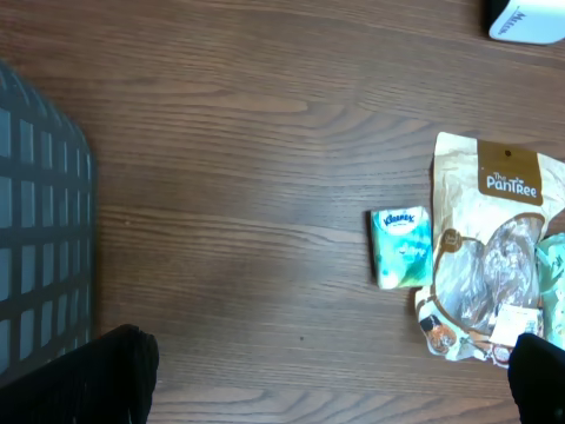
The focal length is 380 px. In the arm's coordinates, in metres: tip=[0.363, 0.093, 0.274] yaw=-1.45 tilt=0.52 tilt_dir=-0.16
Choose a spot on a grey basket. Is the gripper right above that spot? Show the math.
Grey basket: at (22, 160)
Where the gripper would land: (283, 260)
Error right in the image ≈ -0.146 m
Error up in the image ≈ 0.066 m
Image right, in the arm's axes = (cos(yaw), sin(yaw)) = (cos(-1.45), sin(-1.45)) = (0.121, -0.993)
Image up, in the arm's axes = (-sin(yaw), cos(yaw)) = (0.993, 0.121)
Move = error right * image right + error up * image up = -0.146 * (0.121, -0.993) + 0.066 * (0.993, 0.121) = (0.048, 0.153) m
Target = tip + move = (0.363, 0.093) + (0.048, 0.153) = (0.411, 0.246) m
Distance to move = sqrt(0.048^2 + 0.153^2) = 0.160 m
Lined up (within 0.02 m)? 0.160 >= 0.02, so no
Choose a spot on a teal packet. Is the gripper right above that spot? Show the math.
Teal packet: at (401, 225)
Where the gripper would land: (283, 260)
Error right in the image ≈ 0.108 m
Error up in the image ≈ 0.035 m
Image right, in the arm's axes = (cos(yaw), sin(yaw)) = (cos(-1.45), sin(-1.45)) = (0.121, -0.993)
Image up, in the arm's axes = (-sin(yaw), cos(yaw)) = (0.993, 0.121)
Move = error right * image right + error up * image up = 0.108 * (0.121, -0.993) + 0.035 * (0.993, 0.121) = (0.048, -0.103) m
Target = tip + move = (0.363, 0.093) + (0.048, -0.103) = (0.411, -0.010) m
Distance to move = sqrt(0.048^2 + (-0.103)^2) = 0.114 m
Lined up (within 0.02 m)? 0.114 >= 0.02, so no
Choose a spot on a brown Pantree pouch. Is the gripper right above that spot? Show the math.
Brown Pantree pouch: at (500, 184)
Where the gripper would land: (283, 260)
Error right in the image ≈ 0.214 m
Error up in the image ≈ 0.077 m
Image right, in the arm's axes = (cos(yaw), sin(yaw)) = (cos(-1.45), sin(-1.45)) = (0.121, -0.993)
Image up, in the arm's axes = (-sin(yaw), cos(yaw)) = (0.993, 0.121)
Move = error right * image right + error up * image up = 0.214 * (0.121, -0.993) + 0.077 * (0.993, 0.121) = (0.102, -0.203) m
Target = tip + move = (0.363, 0.093) + (0.102, -0.203) = (0.465, -0.110) m
Distance to move = sqrt(0.102^2 + (-0.203)^2) = 0.227 m
Lined up (within 0.02 m)? 0.227 >= 0.02, so no
